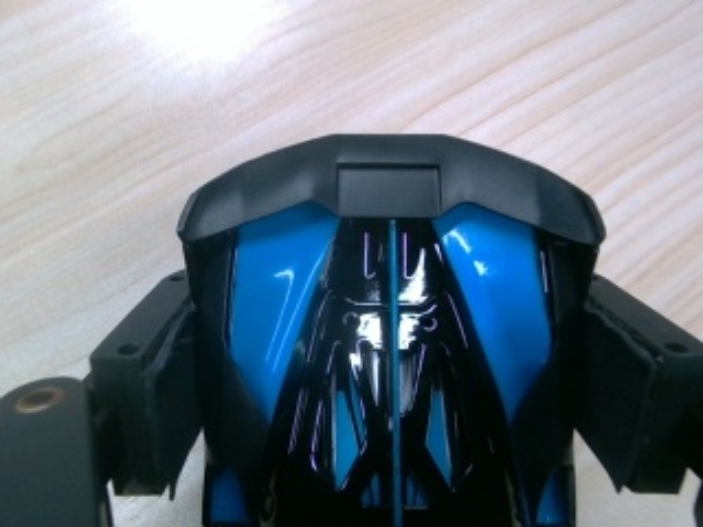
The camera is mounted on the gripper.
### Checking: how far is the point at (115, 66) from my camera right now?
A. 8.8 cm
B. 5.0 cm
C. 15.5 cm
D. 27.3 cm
C

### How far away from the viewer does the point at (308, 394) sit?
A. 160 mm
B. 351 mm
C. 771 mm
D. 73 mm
D

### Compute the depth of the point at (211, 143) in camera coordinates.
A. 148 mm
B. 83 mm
A

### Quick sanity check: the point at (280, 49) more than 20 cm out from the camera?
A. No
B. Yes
A

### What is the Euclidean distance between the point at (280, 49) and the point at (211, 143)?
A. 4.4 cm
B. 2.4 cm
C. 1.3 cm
A

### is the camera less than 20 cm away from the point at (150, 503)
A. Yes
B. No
A

